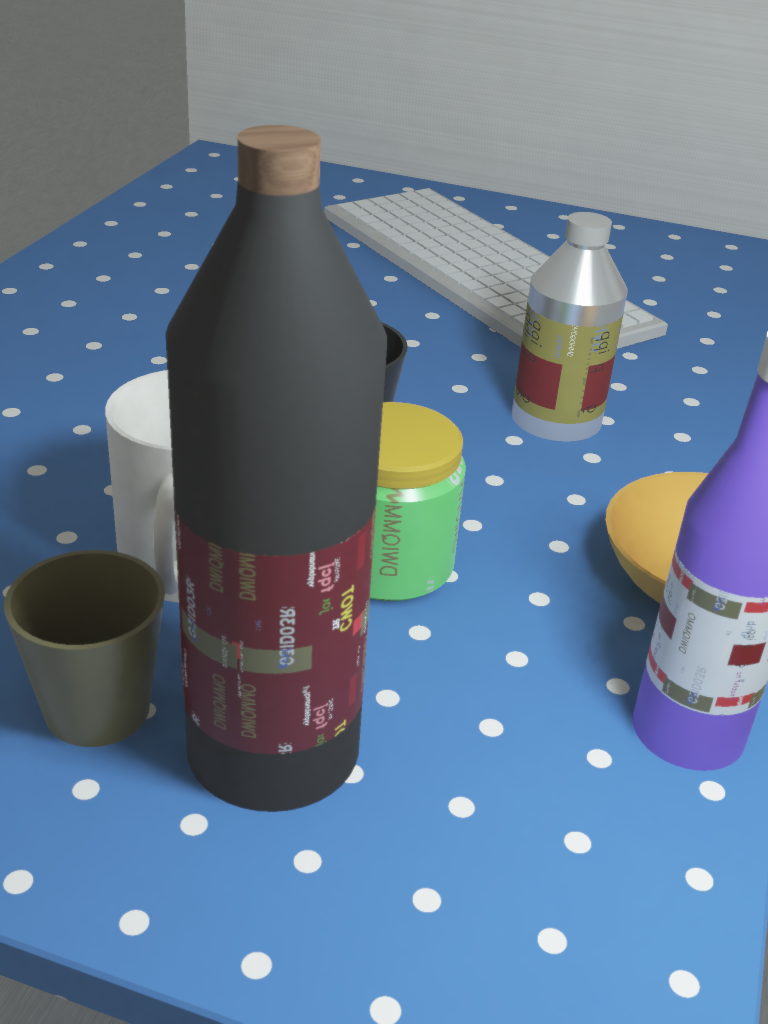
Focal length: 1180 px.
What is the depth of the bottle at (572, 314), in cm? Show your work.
Real span ≈ 16.3 cm
Opposite edges: (549, 439), (592, 213)
Span in the image = √((592 - 549)² + (439 - 213)²) = 230 px
Depth = focal length × real span / span in the image = 1180 × 16.3 / 230 = 83.6 cm
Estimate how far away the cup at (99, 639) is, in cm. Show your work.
Real span ≈ 9.7 cm
Opposite edges: (66, 553), (134, 731)
Span in the image = √((134 - 66)² + (731 - 553)²) = 191 px
Depth = focal length × real span / span in the image = 1180 × 9.7 / 191 = 59.9 cm
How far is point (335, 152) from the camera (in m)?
1.327
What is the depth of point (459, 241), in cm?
112.5
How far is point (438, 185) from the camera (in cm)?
129.6
